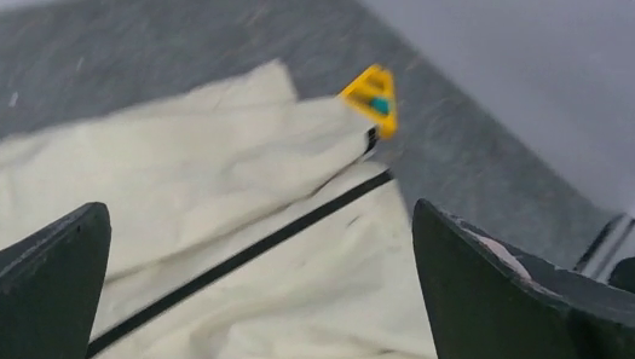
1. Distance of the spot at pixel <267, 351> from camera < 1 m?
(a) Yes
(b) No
(a) Yes
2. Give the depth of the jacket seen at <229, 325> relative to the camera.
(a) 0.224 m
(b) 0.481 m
(b) 0.481 m
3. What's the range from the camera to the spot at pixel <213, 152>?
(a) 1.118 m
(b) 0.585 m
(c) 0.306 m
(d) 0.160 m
(b) 0.585 m
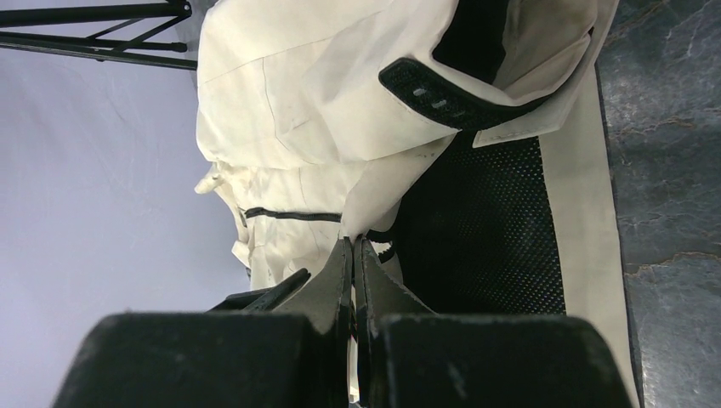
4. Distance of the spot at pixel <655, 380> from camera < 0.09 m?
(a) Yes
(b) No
(b) No
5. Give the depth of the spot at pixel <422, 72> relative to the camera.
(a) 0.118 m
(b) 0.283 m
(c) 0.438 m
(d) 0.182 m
(a) 0.118 m
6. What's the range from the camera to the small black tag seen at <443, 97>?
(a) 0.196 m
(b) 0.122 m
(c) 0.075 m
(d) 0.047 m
(b) 0.122 m
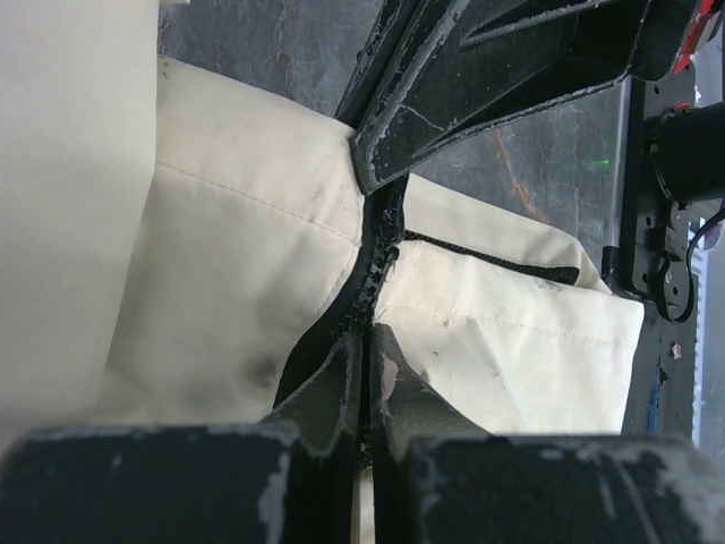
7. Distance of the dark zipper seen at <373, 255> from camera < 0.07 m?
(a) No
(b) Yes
(a) No
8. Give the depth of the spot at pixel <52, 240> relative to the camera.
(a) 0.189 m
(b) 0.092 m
(b) 0.092 m
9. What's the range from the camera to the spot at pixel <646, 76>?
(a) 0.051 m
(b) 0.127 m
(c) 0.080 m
(b) 0.127 m
